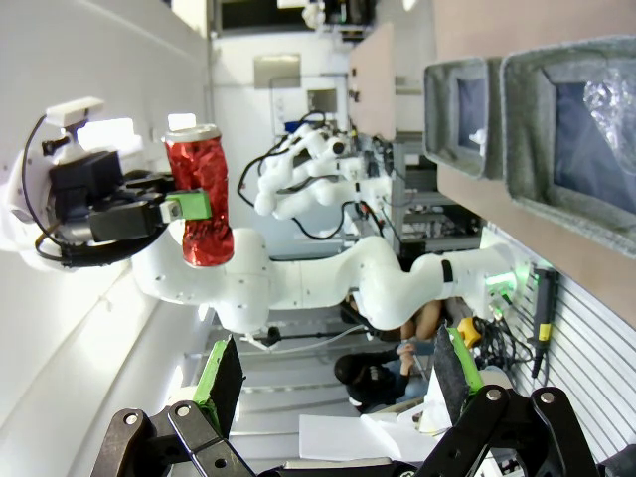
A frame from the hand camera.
Question: Point (19, 178) — depth? I need it in metres.
Answer: I'd say 0.26 m.

Question: Point (303, 53) — depth? I need it in metres.
Answer: I'd say 5.31 m.

Question: Point (212, 414) — depth? I need it in metres.
Answer: I'd say 0.10 m.

Question: Point (450, 241) — depth? I need it in metres.
Answer: I'd say 2.03 m.

Question: Point (446, 201) — depth? I need it in metres.
Answer: I'd say 1.85 m.

Question: Point (360, 72) — depth? I need it in metres.
Answer: I'd say 2.16 m.

